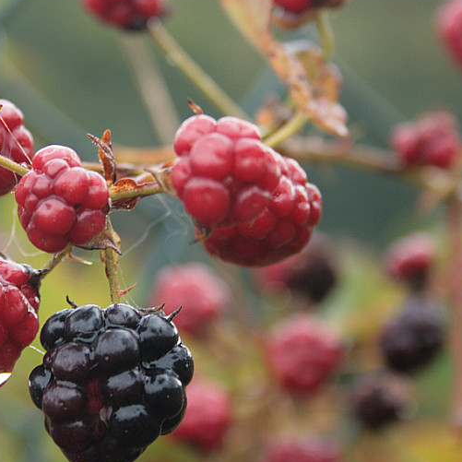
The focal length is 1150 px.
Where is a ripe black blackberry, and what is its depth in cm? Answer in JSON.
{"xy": [110, 383], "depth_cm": 11.5}
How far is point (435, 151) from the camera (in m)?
0.19
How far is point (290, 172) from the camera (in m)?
0.13
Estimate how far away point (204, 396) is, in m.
0.19
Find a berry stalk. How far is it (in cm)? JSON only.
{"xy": [193, 70], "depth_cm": 16.0}
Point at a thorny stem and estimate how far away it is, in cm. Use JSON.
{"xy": [459, 322], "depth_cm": 19.1}
